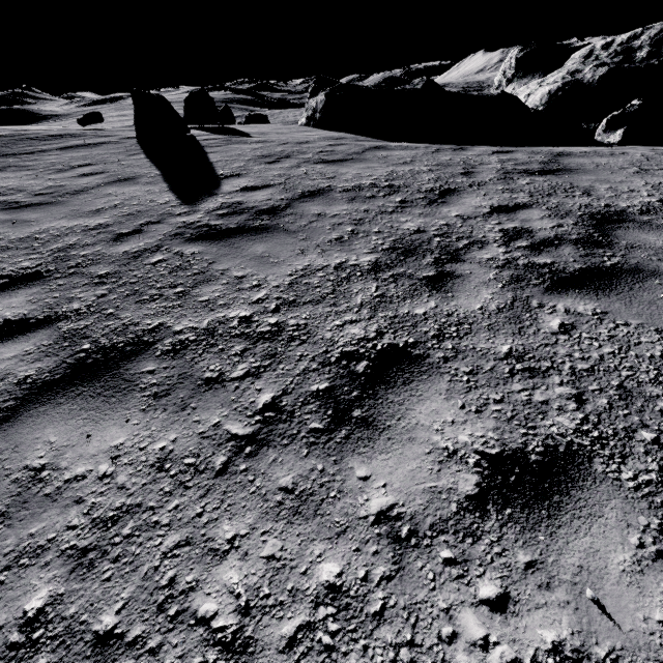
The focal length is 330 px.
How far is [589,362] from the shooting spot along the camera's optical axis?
2303 mm

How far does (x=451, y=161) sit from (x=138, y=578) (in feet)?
26.5

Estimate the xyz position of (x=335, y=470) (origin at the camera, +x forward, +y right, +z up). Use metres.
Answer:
(1.78, 0.02, -0.75)

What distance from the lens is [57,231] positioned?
4.71 metres

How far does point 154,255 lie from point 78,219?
7.20 feet

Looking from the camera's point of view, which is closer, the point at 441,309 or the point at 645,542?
the point at 645,542

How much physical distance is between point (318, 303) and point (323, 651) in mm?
2326

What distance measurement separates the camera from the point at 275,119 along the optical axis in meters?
58.2

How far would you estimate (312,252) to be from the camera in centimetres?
388

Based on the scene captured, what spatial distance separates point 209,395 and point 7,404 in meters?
1.40

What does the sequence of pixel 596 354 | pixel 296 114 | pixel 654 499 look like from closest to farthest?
1. pixel 654 499
2. pixel 596 354
3. pixel 296 114

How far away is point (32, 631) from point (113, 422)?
1.02 m

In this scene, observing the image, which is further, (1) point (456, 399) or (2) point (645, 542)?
(1) point (456, 399)

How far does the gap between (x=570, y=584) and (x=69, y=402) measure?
295 centimetres

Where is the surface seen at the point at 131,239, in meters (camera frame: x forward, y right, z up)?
(4.37, -2.64, 1.21)

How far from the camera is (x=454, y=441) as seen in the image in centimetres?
188

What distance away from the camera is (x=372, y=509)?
1.62m

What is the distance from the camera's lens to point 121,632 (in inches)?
51.3

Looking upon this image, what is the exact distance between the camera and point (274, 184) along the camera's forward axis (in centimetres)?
598

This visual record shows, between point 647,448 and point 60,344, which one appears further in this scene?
point 60,344

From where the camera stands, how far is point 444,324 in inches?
107

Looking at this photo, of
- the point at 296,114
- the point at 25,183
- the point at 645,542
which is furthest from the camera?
the point at 296,114

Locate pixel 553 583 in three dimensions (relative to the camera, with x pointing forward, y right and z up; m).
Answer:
(1.35, 0.91, -1.03)
